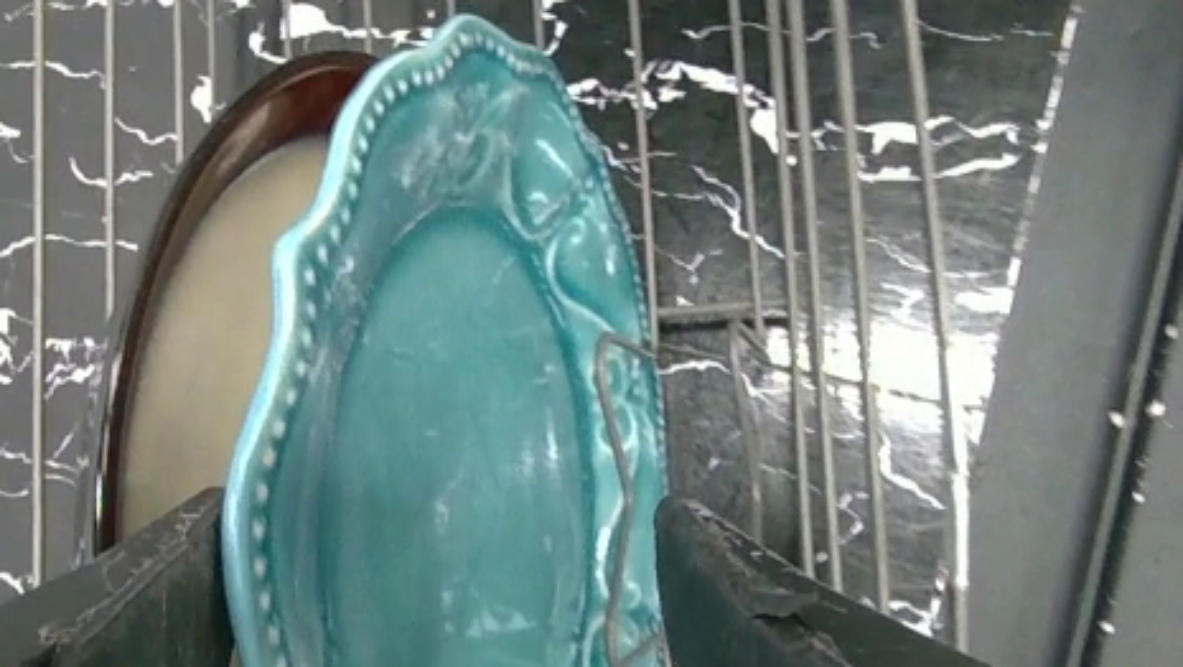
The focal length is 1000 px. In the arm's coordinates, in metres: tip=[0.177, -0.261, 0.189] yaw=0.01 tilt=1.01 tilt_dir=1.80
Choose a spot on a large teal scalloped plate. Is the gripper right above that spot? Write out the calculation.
Large teal scalloped plate: pixel (428, 528)
Spot straight below the gripper: (605, 505)
Offset right in the picture ≈ -0.021 m
Offset up in the picture ≈ -0.004 m
Picture right, in the arm's axes = (cos(yaw), sin(yaw)) = (cos(0.01), sin(0.01)) = (1.000, 0.010)
Picture up, in the arm's axes = (-sin(yaw), cos(yaw)) = (-0.010, 1.000)
Move = offset right · picture right + offset up · picture up = -0.021 · (1.000, 0.010) + (-0.004) · (-0.010, 1.000) = (-0.021, -0.004) m
Goal = tip + move = (0.177, -0.261) + (-0.021, -0.004) = (0.156, -0.265) m
Distance to move = √((-0.021)² + (-0.004)²) = 0.021 m
Lined up (within 0.02 m)? 0.021 ≥ 0.02, so no
